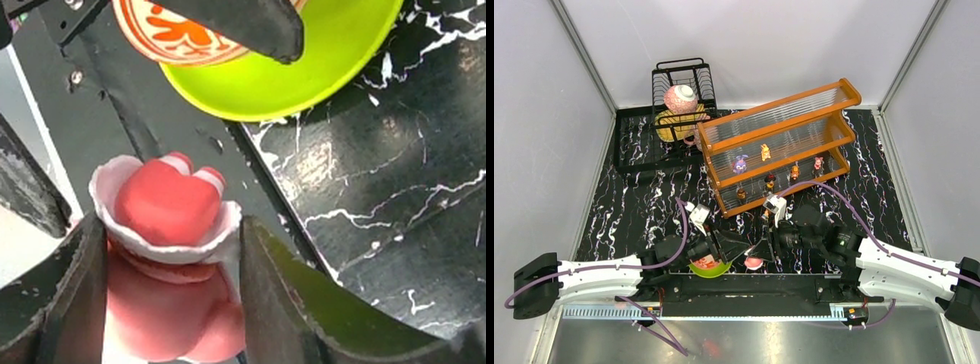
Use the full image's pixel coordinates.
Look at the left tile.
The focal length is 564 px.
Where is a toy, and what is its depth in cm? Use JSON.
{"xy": [165, 209], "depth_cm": 13.0}
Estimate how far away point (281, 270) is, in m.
0.10
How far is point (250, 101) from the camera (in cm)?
29.2
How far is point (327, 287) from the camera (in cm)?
9.3
